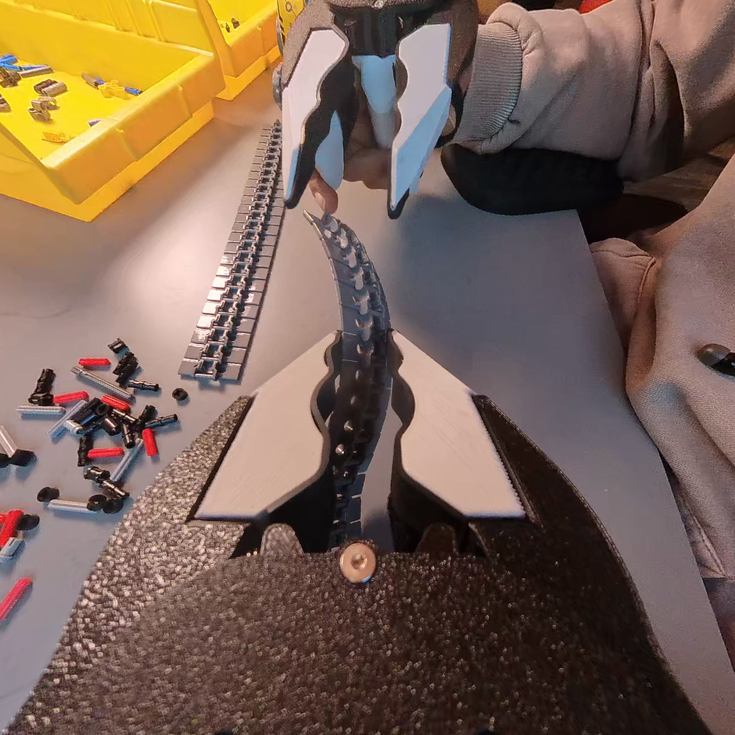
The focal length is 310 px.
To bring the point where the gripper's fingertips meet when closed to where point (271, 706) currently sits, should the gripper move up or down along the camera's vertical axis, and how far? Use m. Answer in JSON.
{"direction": "down", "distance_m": 0.056}

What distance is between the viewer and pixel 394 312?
23.3 cm

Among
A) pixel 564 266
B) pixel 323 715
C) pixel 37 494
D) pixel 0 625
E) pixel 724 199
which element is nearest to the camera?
pixel 323 715

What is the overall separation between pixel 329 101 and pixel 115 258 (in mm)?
198

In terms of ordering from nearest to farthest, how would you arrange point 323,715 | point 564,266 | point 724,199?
1. point 323,715
2. point 724,199
3. point 564,266

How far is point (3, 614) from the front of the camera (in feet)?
0.451

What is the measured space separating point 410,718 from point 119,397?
0.721ft

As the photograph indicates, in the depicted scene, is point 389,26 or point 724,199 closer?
point 389,26

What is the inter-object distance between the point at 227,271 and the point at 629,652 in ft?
0.888

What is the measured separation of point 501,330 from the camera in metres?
0.232

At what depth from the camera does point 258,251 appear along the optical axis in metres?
0.251

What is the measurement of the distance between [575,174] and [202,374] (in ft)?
1.218

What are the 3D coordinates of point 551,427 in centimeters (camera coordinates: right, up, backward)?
(11.9, -3.9, -19.9)

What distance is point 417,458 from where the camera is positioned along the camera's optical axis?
7.6cm

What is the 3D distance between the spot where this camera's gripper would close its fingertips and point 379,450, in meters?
0.072

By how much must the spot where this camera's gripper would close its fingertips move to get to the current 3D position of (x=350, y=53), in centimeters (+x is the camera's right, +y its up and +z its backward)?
(-0.9, 15.2, -1.1)

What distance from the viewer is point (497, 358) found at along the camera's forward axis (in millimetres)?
220

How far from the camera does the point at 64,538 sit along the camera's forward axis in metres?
0.155

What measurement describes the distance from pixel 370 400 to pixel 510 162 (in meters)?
0.304

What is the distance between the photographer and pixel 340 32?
6.43 inches

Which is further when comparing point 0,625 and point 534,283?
point 534,283

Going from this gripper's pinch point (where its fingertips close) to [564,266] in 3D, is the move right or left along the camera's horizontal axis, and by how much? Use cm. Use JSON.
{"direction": "right", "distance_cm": 17.0}

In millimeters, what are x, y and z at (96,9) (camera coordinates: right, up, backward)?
(-255, 337, -290)

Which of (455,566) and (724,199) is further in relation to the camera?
(724,199)

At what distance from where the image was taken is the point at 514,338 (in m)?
0.229

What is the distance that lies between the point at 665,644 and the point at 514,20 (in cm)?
41.2

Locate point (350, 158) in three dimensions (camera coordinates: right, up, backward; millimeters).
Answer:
(-12, 150, -222)
